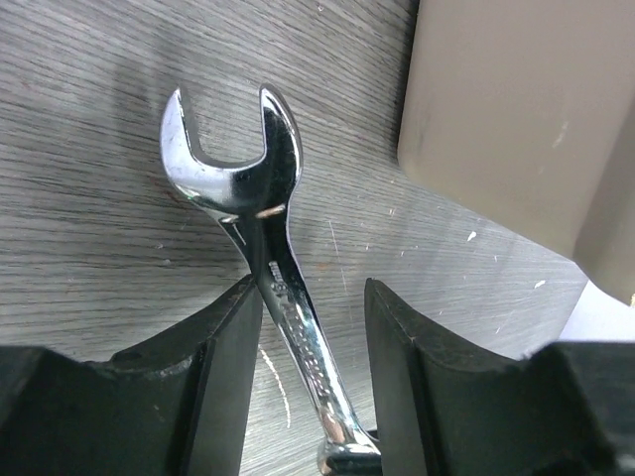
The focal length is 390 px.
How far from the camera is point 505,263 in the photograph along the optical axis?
1.147 feet

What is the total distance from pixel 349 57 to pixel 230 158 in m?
0.062

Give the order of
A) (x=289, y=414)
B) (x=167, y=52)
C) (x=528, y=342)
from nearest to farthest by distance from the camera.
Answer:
(x=167, y=52) → (x=289, y=414) → (x=528, y=342)

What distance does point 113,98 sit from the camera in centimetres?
10.3

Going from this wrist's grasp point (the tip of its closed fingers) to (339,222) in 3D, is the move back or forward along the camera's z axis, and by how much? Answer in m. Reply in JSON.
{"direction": "forward", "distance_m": 0.032}

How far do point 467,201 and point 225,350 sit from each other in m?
0.114

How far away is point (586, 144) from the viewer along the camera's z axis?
0.112 metres

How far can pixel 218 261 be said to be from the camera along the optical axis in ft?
0.476

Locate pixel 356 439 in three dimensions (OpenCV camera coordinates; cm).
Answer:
(1.7, 8.7, 16.9)

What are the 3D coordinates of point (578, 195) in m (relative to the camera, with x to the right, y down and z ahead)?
(0.079, -0.013, 0.117)

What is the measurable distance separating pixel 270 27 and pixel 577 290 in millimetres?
684

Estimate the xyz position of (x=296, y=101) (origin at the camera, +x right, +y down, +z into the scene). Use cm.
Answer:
(-0.8, -5.0, 14.1)

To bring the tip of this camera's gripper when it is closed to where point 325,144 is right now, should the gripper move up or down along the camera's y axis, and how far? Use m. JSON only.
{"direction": "up", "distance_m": 0.056}

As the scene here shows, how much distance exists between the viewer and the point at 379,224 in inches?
7.95

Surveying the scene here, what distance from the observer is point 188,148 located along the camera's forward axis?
0.377 ft

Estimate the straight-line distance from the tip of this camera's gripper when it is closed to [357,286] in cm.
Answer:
6.6

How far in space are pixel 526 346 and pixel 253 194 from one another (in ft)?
1.787

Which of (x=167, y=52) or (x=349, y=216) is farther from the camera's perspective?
(x=349, y=216)

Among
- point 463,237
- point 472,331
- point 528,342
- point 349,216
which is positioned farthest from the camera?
point 528,342

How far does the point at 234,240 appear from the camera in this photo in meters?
0.125

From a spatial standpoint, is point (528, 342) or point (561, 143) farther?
point (528, 342)

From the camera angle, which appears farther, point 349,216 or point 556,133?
point 349,216

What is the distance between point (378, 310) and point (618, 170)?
0.077m

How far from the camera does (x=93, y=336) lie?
4.90 inches

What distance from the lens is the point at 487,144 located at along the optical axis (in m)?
0.140

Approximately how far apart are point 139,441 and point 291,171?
8.0 centimetres

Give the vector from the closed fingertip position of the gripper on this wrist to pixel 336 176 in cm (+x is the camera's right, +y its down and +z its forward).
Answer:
(1.0, -4.4, 1.9)
